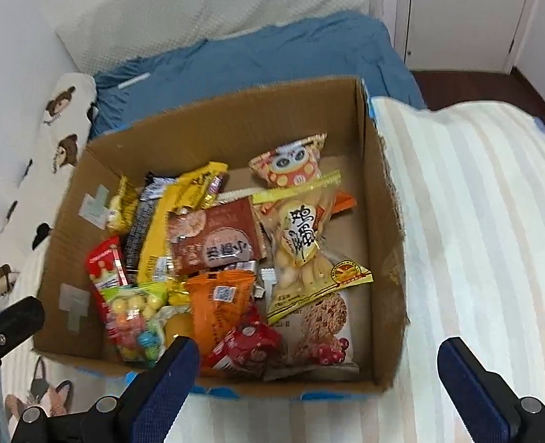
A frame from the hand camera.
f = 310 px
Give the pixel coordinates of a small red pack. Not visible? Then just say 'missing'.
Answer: column 248, row 343
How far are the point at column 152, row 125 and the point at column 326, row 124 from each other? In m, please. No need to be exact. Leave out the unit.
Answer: 0.20
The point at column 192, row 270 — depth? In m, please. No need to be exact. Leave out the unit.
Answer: 0.30
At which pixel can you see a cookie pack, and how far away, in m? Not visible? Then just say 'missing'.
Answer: column 319, row 329, 0.26 meters
